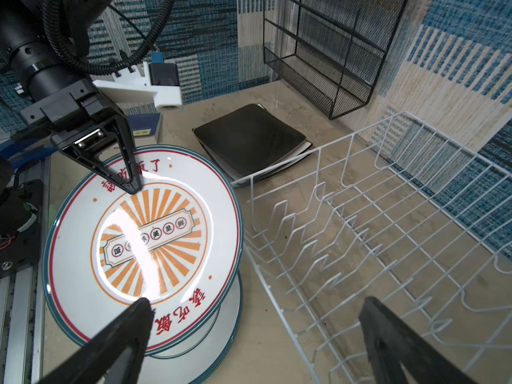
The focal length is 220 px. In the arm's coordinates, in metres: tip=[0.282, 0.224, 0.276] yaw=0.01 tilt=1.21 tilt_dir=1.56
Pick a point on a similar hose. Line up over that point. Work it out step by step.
Similar hose: at (52, 13)
Where the gripper would land: (245, 371)
Offset right in the picture ≈ -0.180 m
Offset up in the picture ≈ 0.210 m
Picture right, in the arm's axes = (cos(yaw), sin(yaw)) = (cos(0.01), sin(0.01)) = (1.000, 0.010)
Picture up, in the arm's axes = (-sin(yaw), cos(yaw)) = (-0.010, 1.000)
Move = offset right × picture right + offset up × picture up = -0.180 × (1.000, 0.010) + 0.210 × (-0.010, 1.000) = (-0.182, 0.208) m
Goal = tip + move = (0.282, 0.224) + (-0.182, 0.208) = (0.100, 0.432) m
Length of the move = √((-0.182)² + 0.208²) = 0.276 m
Lined up before moving (within 0.02 m)? 0.276 ≥ 0.02, so no
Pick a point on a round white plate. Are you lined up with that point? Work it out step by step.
Round white plate: at (155, 244)
Where the gripper would land: (245, 371)
Offset right in the picture ≈ -0.104 m
Offset up in the picture ≈ 0.092 m
Picture right, in the arm's axes = (cos(yaw), sin(yaw)) = (cos(0.01), sin(0.01)) = (1.000, 0.010)
Picture up, in the arm's axes = (-sin(yaw), cos(yaw)) = (-0.010, 1.000)
Move = offset right × picture right + offset up × picture up = -0.104 × (1.000, 0.010) + 0.092 × (-0.010, 1.000) = (-0.105, 0.091) m
Goal = tip + move = (0.282, 0.224) + (-0.105, 0.091) = (0.177, 0.315) m
Length of the move = √((-0.105)² + 0.091²) = 0.139 m
Lined up (within 0.02 m)? 0.139 ≥ 0.02, so no
